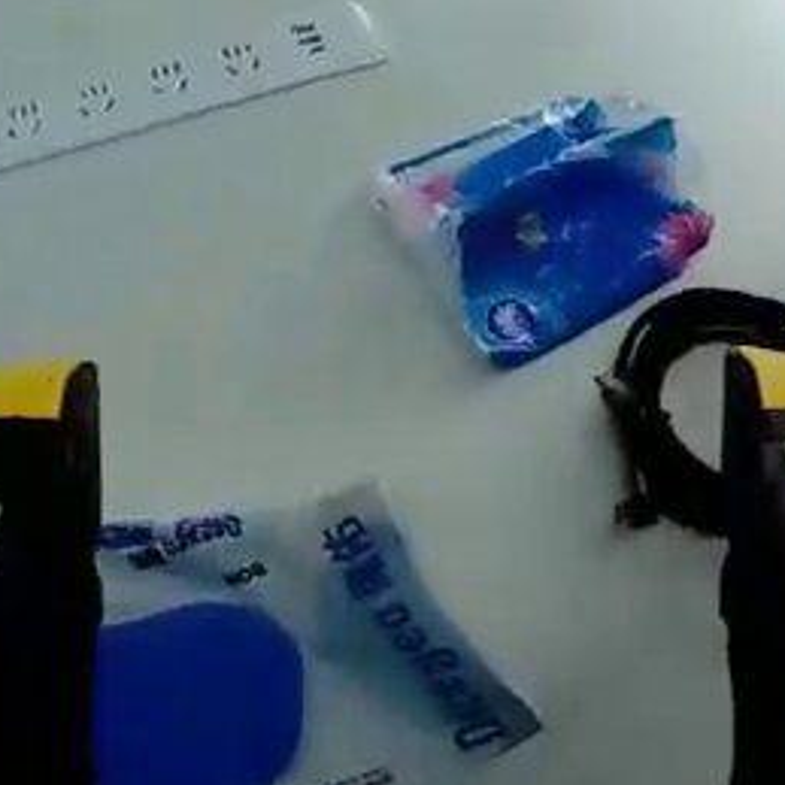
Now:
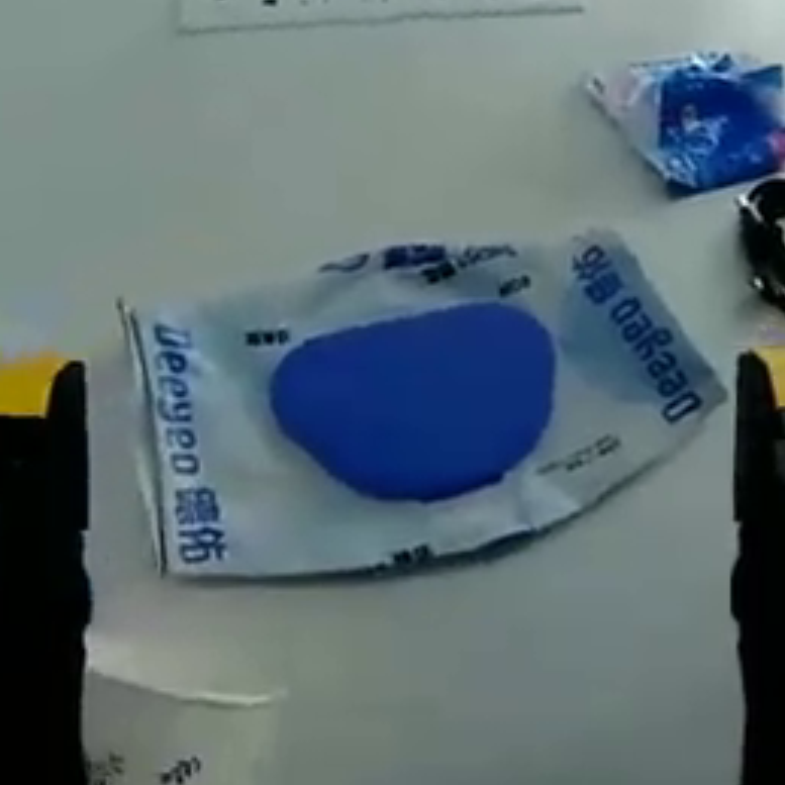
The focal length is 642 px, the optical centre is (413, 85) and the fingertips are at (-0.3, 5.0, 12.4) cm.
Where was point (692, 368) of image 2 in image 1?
[491, 692]
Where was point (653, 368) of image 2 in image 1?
[436, 687]
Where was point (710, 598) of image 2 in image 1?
out of view
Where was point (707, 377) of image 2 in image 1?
[514, 703]
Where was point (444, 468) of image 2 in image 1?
out of view
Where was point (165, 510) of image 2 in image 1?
out of view
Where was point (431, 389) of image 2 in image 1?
[149, 712]
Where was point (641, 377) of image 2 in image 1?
[421, 696]
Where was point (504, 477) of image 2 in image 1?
out of view
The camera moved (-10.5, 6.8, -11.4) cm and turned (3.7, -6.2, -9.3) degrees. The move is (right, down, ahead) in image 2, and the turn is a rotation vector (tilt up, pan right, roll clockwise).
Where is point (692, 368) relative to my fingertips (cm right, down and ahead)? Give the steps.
Match in image 1: (491, 692)
Lens distortion: too large to triangulate
Depth ~ 21.7 cm
Right of the camera ~ 11.0 cm
Down from the camera ~ 11.1 cm
Offset = (right, down, depth) - fingertips = (11.0, 11.1, 21.7) - (-0.3, 5.0, 12.4) = (11.3, 6.1, 9.3) cm
If I closed now, would that point be between the fingertips? no
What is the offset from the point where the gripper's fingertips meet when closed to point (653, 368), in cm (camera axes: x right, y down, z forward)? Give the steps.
Match in image 1: (436, 687)
Lens distortion: too large to triangulate
Depth ~ 22.4 cm
Right of the camera ~ 9.5 cm
Down from the camera ~ 11.2 cm
Offset = (right, down, depth) - fingertips = (9.5, 11.2, 22.4) - (-0.3, 5.0, 12.4) = (9.8, 6.2, 10.0) cm
If I closed now, would that point be between the fingertips? no
